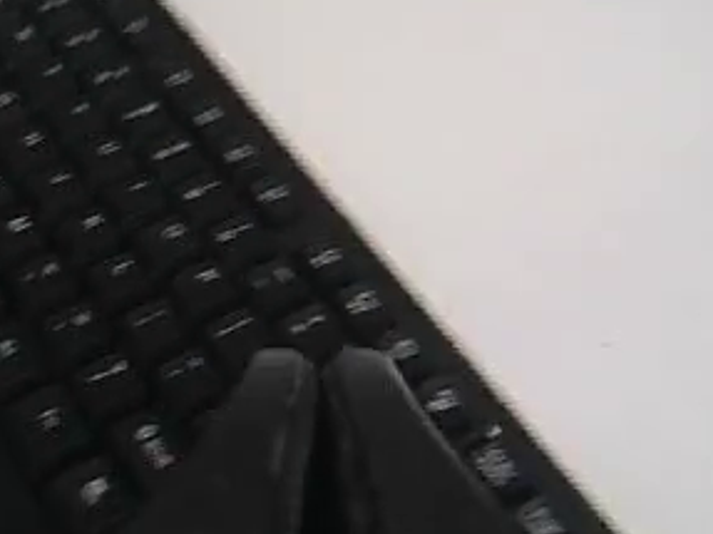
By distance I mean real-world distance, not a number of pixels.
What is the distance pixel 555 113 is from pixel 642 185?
1.73 inches

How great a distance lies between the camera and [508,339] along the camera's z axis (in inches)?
16.00

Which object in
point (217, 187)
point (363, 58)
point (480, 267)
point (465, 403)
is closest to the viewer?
point (465, 403)

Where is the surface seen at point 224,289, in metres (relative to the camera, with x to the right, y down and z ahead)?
(-0.038, 0.006, 0.357)

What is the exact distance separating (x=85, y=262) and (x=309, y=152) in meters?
0.11

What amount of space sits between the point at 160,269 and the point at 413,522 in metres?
0.28

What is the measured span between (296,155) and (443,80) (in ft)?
0.26

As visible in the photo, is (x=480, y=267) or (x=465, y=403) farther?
(x=480, y=267)

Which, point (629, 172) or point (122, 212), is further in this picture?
point (629, 172)

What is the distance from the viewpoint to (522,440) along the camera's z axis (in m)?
0.35

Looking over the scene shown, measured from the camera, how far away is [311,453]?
0.10 meters

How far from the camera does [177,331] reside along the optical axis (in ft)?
1.13

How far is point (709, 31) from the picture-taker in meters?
0.55

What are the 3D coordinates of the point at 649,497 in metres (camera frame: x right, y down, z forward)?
(0.088, 0.069, 0.385)

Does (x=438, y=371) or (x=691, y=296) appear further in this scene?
(x=691, y=296)

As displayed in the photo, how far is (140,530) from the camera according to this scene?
8.3cm

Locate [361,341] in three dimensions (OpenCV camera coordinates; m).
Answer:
(0.001, 0.021, 0.359)

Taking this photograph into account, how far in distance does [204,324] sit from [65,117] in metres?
0.09

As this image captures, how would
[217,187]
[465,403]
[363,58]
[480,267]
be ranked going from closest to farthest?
[465,403]
[217,187]
[480,267]
[363,58]

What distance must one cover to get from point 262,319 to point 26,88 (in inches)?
4.32

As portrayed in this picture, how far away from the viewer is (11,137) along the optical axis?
370 millimetres

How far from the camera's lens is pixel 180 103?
1.296ft

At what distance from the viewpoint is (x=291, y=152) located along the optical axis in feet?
1.30
